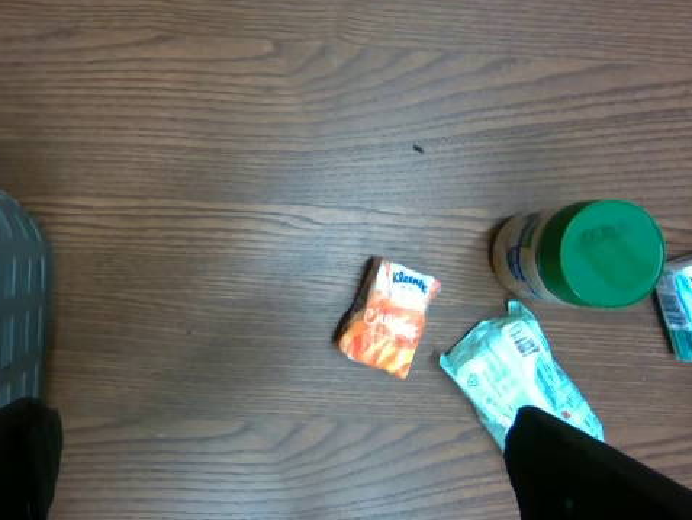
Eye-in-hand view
Question: left/right distance from the fingertips to the orange tissue pack at (x=383, y=328)
Answer: right 7.2 cm

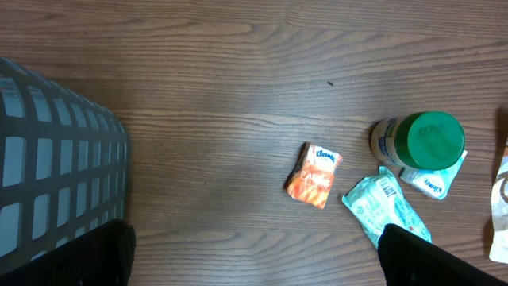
Question: left/right distance from the fingertips to the green-lidded jar at (x=417, y=140)
Answer: right 17.6 cm

